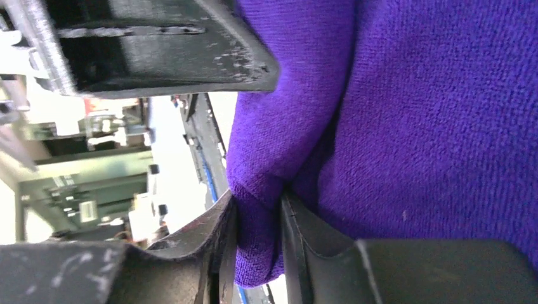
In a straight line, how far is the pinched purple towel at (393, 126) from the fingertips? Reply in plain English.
Straight-line range from the fingertips to the pinched purple towel: 8.0 centimeters.
